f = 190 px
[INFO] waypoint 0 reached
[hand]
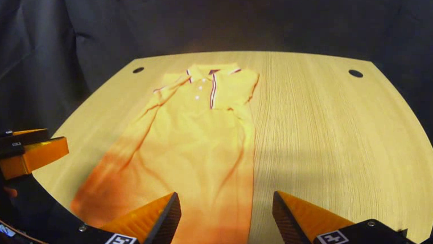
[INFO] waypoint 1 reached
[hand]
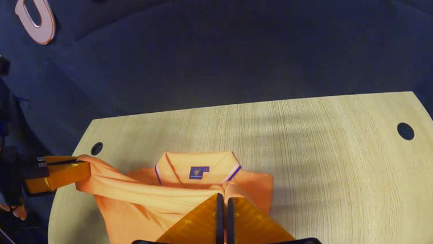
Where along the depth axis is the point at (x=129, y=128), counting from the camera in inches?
Roughly 20 inches.
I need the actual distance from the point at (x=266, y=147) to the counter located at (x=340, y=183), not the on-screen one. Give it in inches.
Roughly 7 inches.
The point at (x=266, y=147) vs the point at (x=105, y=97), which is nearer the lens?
The point at (x=266, y=147).
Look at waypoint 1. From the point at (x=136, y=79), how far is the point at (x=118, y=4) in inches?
Roughly 8 inches.
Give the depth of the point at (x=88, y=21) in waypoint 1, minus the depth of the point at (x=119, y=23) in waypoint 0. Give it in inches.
-16 inches.
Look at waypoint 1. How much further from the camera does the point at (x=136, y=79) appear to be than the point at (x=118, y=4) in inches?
Roughly 7 inches.
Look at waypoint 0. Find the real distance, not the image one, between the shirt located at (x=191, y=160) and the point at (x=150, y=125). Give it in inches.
Roughly 6 inches.
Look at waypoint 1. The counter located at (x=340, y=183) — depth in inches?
Roughly 10 inches.
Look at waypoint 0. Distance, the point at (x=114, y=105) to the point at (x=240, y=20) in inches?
Roughly 21 inches.
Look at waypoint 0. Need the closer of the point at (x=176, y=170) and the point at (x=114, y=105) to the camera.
The point at (x=176, y=170).
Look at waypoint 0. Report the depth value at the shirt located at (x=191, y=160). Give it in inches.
Roughly 11 inches.
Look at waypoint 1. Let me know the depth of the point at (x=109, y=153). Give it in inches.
Roughly 18 inches.
